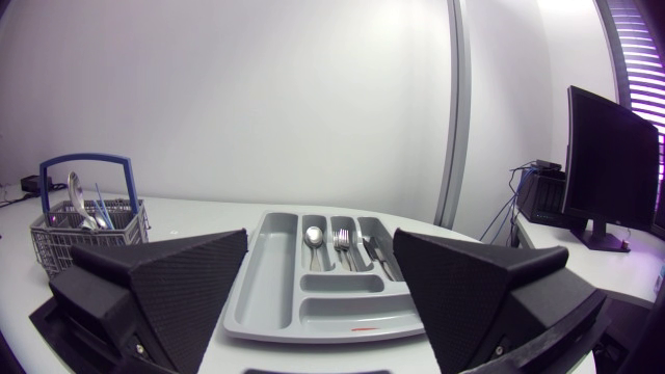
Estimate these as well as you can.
Operator: is the organizer at (323, 286) further away than 0.5 m from cam
(Y/N)
Robot: N.
Operator: Need depth of the point at (254, 21) from the camera. Answer in a sentence.
Robot: The point at (254, 21) is at a depth of 0.670 m.
Operator: How much further from the lens than the point at (268, 346) is the point at (361, 198)? Answer in a sentence.
Robot: The depth of the point at (361, 198) exceeds that of the point at (268, 346) by 0.643 m.
